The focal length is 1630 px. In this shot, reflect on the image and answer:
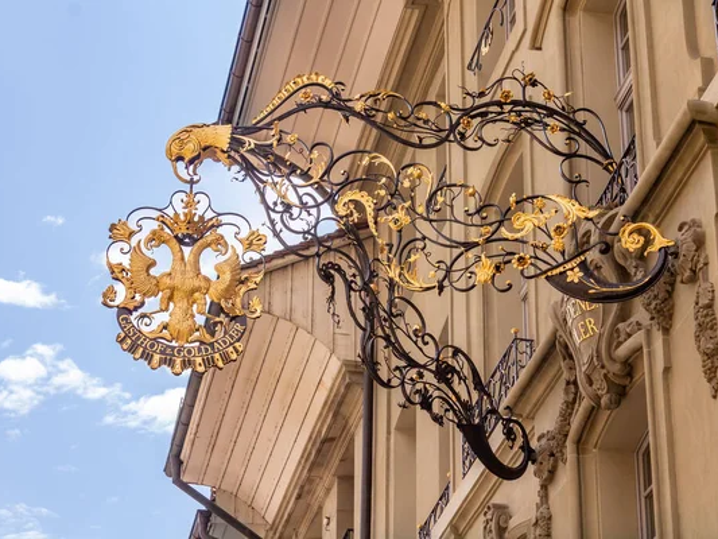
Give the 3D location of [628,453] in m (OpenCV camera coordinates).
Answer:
(1.81, 1.24, 10.97)

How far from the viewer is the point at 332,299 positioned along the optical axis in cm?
1099

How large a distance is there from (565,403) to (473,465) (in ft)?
10.3

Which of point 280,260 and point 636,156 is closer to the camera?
point 636,156

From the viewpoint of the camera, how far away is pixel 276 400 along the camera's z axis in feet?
77.2

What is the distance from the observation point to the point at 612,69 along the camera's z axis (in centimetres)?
1234

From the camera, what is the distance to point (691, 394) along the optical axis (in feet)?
29.2

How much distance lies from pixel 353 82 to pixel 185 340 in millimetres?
10536

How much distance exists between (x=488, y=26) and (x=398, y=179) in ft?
18.4

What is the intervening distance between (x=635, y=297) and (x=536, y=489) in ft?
9.92

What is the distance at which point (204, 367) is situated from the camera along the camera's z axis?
9846mm

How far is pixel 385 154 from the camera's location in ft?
65.6

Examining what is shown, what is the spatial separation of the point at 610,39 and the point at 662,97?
2607 mm

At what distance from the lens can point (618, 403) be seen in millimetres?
10366

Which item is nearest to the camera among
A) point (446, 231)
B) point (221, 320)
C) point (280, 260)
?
point (221, 320)

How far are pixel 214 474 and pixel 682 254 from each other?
1855cm

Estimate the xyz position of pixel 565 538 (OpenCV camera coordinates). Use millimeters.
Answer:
(1407, 1835, 11142)

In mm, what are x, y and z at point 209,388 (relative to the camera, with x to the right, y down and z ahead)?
(-2172, 1732, 23758)

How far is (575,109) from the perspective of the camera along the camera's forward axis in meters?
11.1

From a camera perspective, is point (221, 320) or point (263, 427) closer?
point (221, 320)

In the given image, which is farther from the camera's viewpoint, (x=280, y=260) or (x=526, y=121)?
(x=280, y=260)

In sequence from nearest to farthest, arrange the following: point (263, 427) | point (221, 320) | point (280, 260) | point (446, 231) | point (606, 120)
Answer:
point (221, 320)
point (606, 120)
point (446, 231)
point (280, 260)
point (263, 427)

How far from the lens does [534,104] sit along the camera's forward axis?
10442mm
